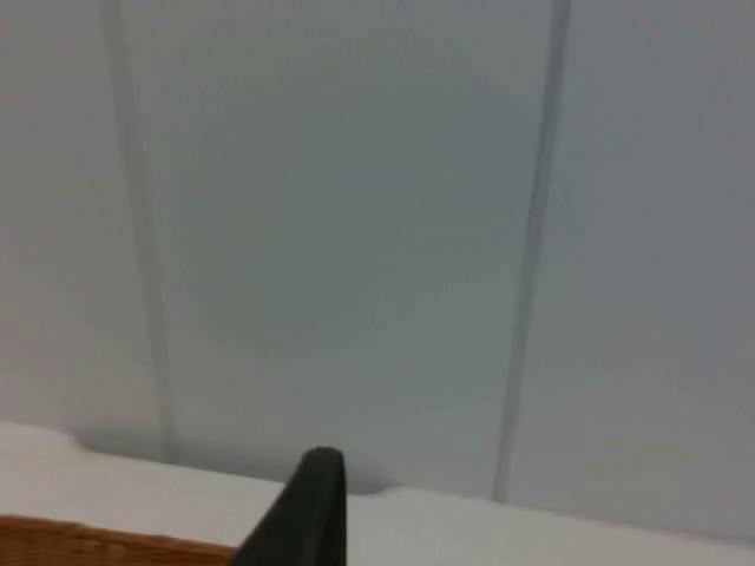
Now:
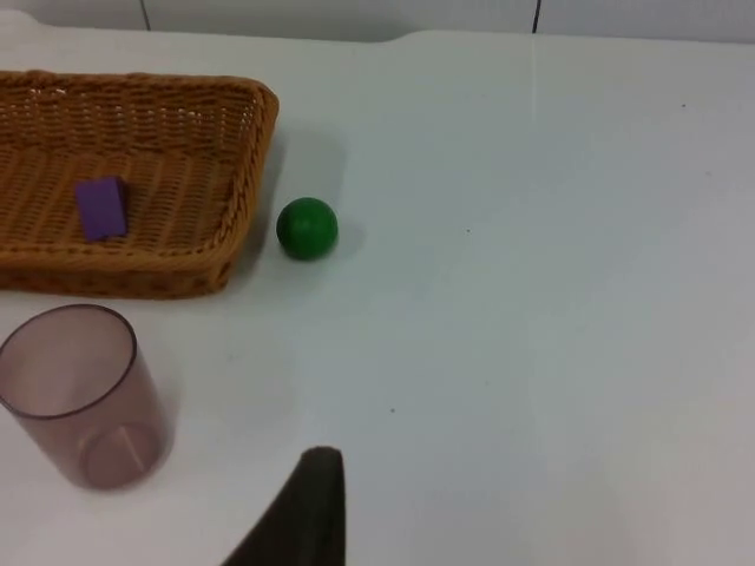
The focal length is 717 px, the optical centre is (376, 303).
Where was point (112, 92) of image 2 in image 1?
[135, 550]
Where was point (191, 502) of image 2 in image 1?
out of view
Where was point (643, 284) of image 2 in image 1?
out of view
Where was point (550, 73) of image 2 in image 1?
[514, 545]
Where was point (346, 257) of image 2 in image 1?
out of view
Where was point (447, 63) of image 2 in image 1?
[427, 523]
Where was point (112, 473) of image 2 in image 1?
out of view
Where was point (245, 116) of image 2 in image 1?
out of view
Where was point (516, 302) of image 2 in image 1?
out of view
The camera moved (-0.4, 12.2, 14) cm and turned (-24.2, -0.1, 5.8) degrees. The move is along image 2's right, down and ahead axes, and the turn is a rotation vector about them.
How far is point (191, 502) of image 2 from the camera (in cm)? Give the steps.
Match in image 1: out of view, so can't triangulate
Depth by eye ~ 40.6 cm
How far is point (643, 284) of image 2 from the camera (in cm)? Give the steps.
Match in image 1: out of view, so can't triangulate
Depth by eye ~ 51.4 cm
